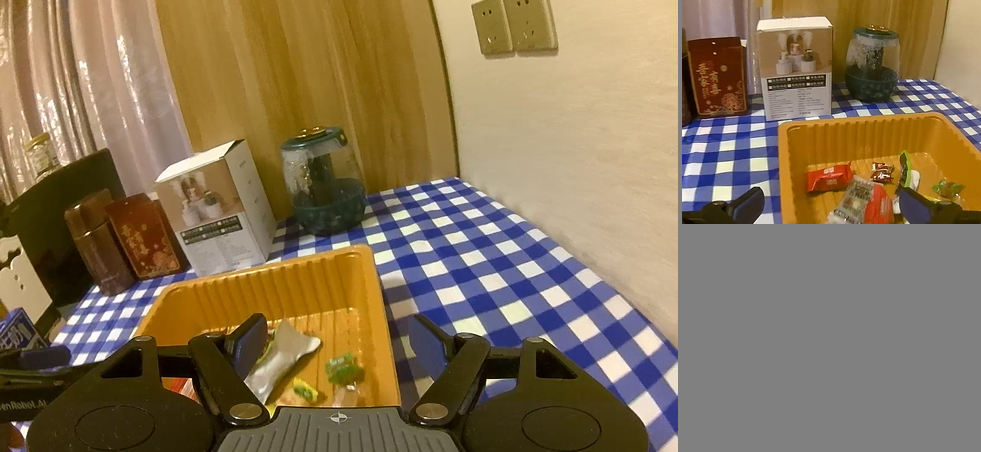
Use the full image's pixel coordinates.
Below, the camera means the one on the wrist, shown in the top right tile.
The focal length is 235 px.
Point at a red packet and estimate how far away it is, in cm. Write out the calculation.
Location: (828, 176)
Opposite edges: (805, 184), (853, 174)
Apparent size = sqrt((853 - 805)^2 + (184 - 174)^2) = 49 px
True size ≈ 6.4 cm
Distance = focal length * true size / apparent size = 235 * 6.4 / 49 = 30.7 cm
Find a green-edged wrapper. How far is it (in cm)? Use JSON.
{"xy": [906, 168], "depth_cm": 30.4}
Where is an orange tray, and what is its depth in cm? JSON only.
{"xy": [978, 156], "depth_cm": 28.0}
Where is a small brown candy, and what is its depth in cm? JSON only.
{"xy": [881, 171], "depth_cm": 32.4}
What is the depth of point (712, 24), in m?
1.115
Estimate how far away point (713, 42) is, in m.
0.358
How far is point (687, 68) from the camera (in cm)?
38.2
